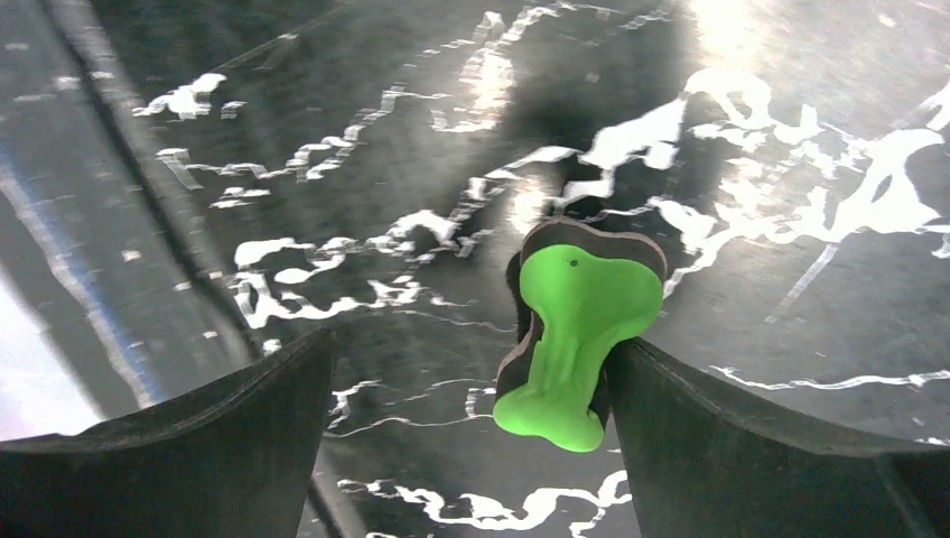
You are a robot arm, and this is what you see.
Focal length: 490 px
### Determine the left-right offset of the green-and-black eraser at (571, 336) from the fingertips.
right by 33 mm

